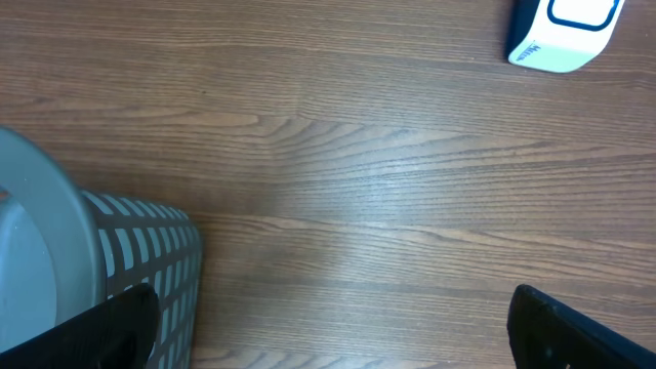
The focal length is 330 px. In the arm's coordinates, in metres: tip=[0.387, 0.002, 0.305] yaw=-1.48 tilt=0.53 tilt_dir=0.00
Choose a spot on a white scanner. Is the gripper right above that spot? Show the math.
White scanner: pixel (561, 29)
Going straight down, the gripper lands at: (315, 229)
Offset right in the image ≈ 0.269 m
Offset up in the image ≈ 0.227 m
Image right, in the arm's axes = (cos(yaw), sin(yaw)) = (cos(-1.48), sin(-1.48)) = (0.091, -0.996)
Image up, in the arm's axes = (-sin(yaw), cos(yaw)) = (0.996, 0.091)
Move = offset right * image right + offset up * image up = 0.269 * (0.091, -0.996) + 0.227 * (0.996, 0.091) = (0.251, -0.247) m
New position = tip + move = (0.387, 0.002) + (0.251, -0.247) = (0.638, -0.245) m
Distance to move = sqrt(0.251^2 + (-0.247)^2) = 0.352 m
Lined up (within 0.02 m)? 0.352 >= 0.02, so no
